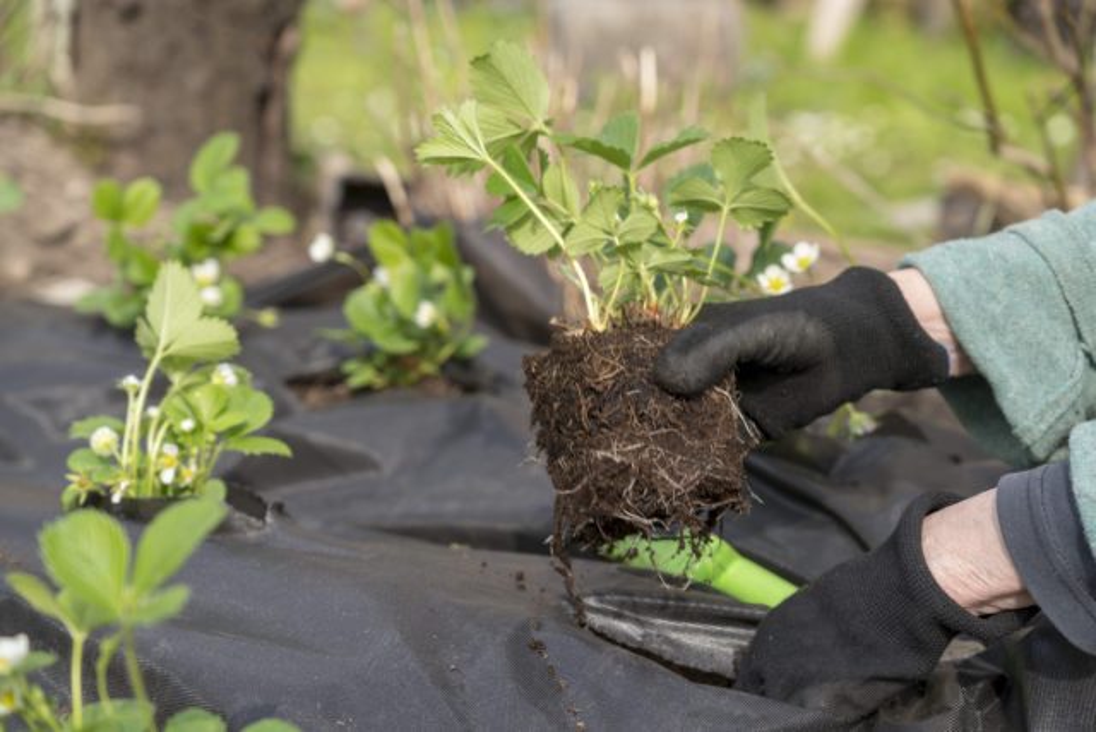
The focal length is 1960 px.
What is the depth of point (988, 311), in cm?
102.9
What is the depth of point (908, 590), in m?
0.920
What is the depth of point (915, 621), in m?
0.919
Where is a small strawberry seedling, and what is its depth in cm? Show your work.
Location: (620, 294)
Edge pixels: (518, 47), (699, 540)
Size in pixels = sqrt((699 - 518)^2 + (540 - 47)^2) = 525 px
Actual size: about 25.5 cm
Distance from the camera = focal length * actual size / size in pixels = 1960 * 25.5 / 525 = 95.2 cm
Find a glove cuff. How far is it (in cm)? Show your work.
Location: (930, 585)
Edge pixels: (903, 515), (987, 642)
Size in pixels = sqrt((987 - 903)^2 + (642 - 515)^2) = 152 px
Actual size: about 7.1 cm
Distance from the camera = focal length * actual size / size in pixels = 1960 * 7.1 / 152 = 91.6 cm
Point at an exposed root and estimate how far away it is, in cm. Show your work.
Location: (631, 444)
Edge pixels: (548, 352), (709, 530)
Size in pixels = sqrt((709 - 548)^2 + (530 - 352)^2) = 240 px
Actual size: about 11.4 cm
Distance from the camera = focal length * actual size / size in pixels = 1960 * 11.4 / 240 = 93.1 cm
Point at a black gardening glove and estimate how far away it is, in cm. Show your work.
Location: (805, 350)
Edge pixels: (655, 367), (942, 347)
Size in pixels = sqrt((942 - 655)^2 + (367 - 347)^2) = 288 px
Actual size: about 14.8 cm
Distance from the camera = focal length * actual size / size in pixels = 1960 * 14.8 / 288 = 100.7 cm
